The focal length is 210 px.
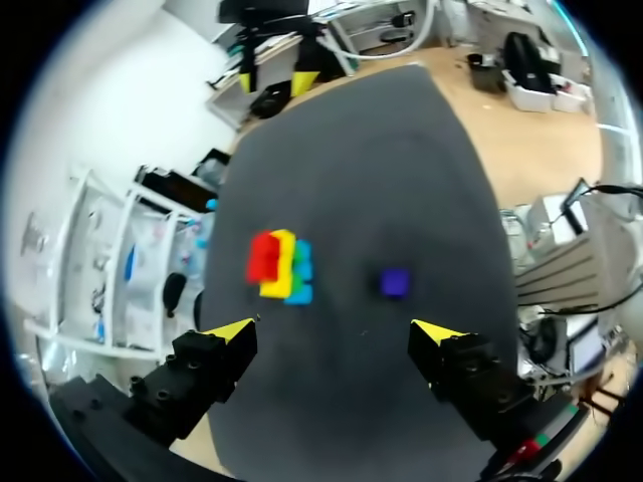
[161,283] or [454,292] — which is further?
[161,283]

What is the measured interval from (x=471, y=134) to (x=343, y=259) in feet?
4.33

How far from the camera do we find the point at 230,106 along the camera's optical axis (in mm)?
2219

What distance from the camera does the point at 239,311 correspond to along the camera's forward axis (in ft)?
1.35

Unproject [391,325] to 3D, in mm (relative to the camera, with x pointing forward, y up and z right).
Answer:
(271, -112, 84)

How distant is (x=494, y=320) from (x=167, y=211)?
2102mm

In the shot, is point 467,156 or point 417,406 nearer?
point 417,406

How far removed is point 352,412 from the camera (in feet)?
0.82

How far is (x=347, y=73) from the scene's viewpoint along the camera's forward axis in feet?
5.63

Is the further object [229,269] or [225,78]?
[225,78]

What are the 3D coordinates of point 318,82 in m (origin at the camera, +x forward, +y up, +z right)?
(1.967, 1.927, -0.143)

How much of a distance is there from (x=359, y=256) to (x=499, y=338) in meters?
0.25

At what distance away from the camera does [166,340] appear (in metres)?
1.20

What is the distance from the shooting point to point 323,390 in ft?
0.93

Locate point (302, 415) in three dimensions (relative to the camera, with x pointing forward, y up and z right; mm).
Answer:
(279, -297, -49)

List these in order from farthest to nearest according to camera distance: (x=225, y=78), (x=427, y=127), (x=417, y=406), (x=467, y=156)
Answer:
(x=225, y=78), (x=427, y=127), (x=467, y=156), (x=417, y=406)

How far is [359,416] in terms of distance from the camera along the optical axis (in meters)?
0.24

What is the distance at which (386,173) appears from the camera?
1.139ft

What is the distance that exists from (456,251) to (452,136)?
0.22 metres

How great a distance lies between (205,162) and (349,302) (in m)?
2.10

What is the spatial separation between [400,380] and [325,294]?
7.01 inches

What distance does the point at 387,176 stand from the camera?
34.4cm

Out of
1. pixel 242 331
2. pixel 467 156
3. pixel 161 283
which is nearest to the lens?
pixel 242 331
